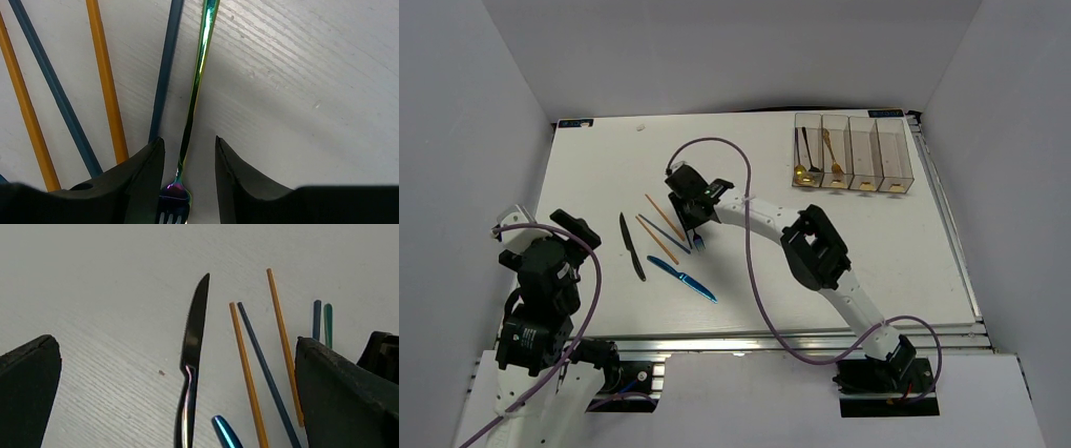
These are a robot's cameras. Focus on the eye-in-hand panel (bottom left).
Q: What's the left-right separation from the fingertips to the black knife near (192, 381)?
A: Right: 0.7 centimeters.
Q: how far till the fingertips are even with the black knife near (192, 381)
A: Approx. 12.7 centimeters.
